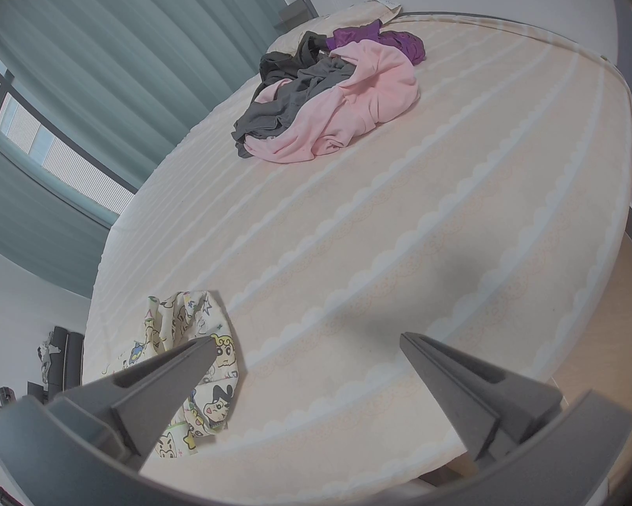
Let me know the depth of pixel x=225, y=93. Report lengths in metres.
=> roughly 1.068 metres
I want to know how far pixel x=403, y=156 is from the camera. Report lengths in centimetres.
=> roughly 22.2 centimetres
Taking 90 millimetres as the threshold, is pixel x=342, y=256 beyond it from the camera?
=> yes
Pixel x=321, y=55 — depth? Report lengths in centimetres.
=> roughly 31.3 centimetres
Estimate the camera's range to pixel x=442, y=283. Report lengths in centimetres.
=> roughly 15.5 centimetres
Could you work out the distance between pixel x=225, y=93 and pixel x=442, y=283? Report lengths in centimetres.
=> roughly 161.6 centimetres
